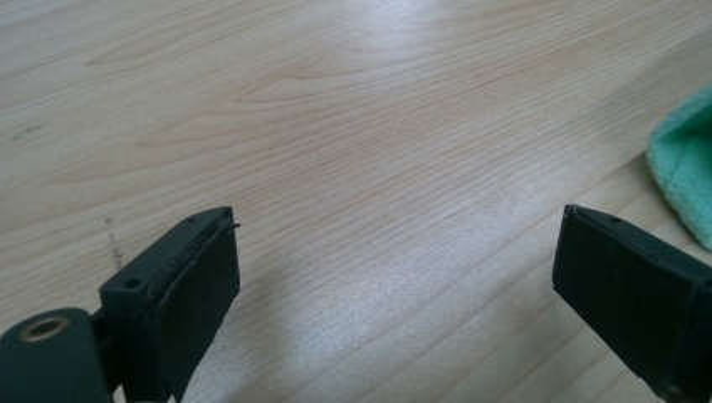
> Depth reading at the cloth seen at (684,165)? Report lengths in inches. Number only.
4.5
> For this image, determine the depth of the spot at (383,128). Report lengths in inches. Number only.
5.5
> Give me the depth of the spot at (232,153). Report lengths in inches. Number only.
5.3
> Depth estimate for the spot at (343,252), please. Report lengths in inches. Number only.
4.6
> What's the spatial distance between the spot at (407,252) and the cloth seen at (684,165)? Report lengths in inches. Number only.
3.6
> Find the depth of the spot at (298,207). Report lengths in inches. Number only.
4.9
> Distance between the spot at (343,252) and the spot at (232,153) please
Report lengths in inches. Number only.
2.2
